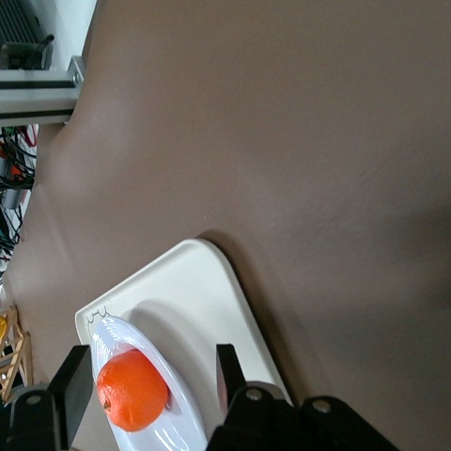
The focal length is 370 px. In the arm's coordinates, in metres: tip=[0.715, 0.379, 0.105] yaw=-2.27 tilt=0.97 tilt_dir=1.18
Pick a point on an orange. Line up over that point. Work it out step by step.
Orange: pixel (132, 387)
Spot straight below the gripper: (295, 287)
Gap right in the image ≈ -0.128 m
Gap up in the image ≈ -0.151 m
Image right, in the arm's axes = (cos(yaw), sin(yaw)) = (cos(-2.27), sin(-2.27)) = (-0.644, -0.765)
Image up, in the arm's axes = (-sin(yaw), cos(yaw)) = (0.765, -0.644)
Move = gap right × image right + gap up × image up = -0.128 × (-0.644, -0.765) + (-0.151) × (0.765, -0.644) = (-0.033, 0.195) m
Goal = tip + move = (0.715, 0.379) + (-0.033, 0.195) = (0.682, 0.574) m
Distance to move = √((-0.033)² + 0.195²) = 0.198 m
Lined up already (within 0.02 m)? 0.198 ≥ 0.02, so no
